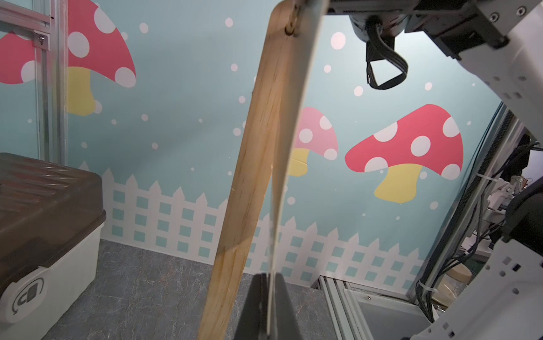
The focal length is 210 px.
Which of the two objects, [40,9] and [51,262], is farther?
[40,9]

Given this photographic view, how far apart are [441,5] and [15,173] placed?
0.507 meters

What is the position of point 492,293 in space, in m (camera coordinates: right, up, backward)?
(0.252, -0.133, -0.254)

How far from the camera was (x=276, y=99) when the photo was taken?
0.143 meters

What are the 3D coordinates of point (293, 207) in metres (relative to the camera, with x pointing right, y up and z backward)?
(0.056, -0.092, -0.561)

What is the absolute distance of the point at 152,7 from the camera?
16.59 inches

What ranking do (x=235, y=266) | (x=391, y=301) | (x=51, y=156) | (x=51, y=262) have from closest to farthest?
1. (x=235, y=266)
2. (x=51, y=262)
3. (x=51, y=156)
4. (x=391, y=301)

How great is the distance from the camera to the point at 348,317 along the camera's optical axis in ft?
1.721

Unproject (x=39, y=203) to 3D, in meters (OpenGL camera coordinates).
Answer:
(-0.300, -0.040, -0.267)

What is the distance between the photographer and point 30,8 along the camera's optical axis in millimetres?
386

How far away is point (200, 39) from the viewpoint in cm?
44.1

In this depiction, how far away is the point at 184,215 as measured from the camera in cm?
56.3

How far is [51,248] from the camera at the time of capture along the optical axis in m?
0.285

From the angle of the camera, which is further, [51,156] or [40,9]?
[51,156]

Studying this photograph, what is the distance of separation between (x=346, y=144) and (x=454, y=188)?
0.309m

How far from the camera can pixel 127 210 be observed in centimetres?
55.5

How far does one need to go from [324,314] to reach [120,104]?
661mm

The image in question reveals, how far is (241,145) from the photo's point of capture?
0.158 meters

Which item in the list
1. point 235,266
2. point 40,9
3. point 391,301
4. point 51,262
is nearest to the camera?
point 235,266

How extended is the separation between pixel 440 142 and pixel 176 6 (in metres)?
0.653

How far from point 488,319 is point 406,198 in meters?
0.338

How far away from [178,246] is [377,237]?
21.59 inches

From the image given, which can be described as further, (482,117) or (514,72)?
(482,117)
